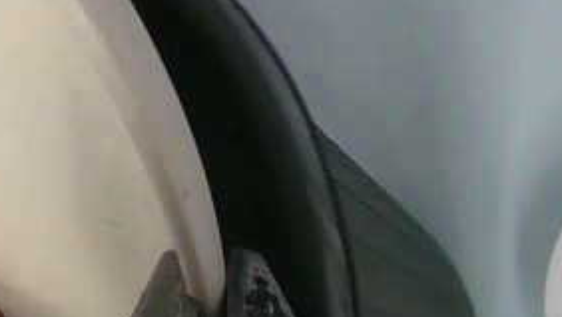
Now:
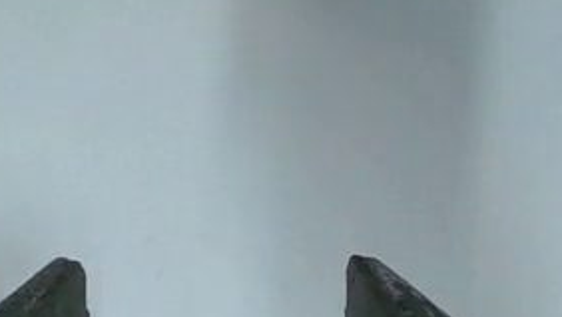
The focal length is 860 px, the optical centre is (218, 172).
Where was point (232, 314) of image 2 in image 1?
out of view
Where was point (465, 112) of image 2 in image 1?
out of view
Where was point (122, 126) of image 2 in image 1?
out of view
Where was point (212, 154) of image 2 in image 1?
out of view
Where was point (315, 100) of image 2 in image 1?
out of view
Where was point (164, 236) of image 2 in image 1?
out of view
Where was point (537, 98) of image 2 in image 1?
out of view
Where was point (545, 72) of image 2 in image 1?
out of view
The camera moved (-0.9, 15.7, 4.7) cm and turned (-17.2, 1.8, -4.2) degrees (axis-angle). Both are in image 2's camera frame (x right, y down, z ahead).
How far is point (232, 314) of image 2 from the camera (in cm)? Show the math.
In image 1: out of view, so can't triangulate
Estimated depth ≈ 41.0 cm
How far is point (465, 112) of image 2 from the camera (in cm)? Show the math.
In image 1: out of view, so can't triangulate
Estimated depth ≈ 36.0 cm
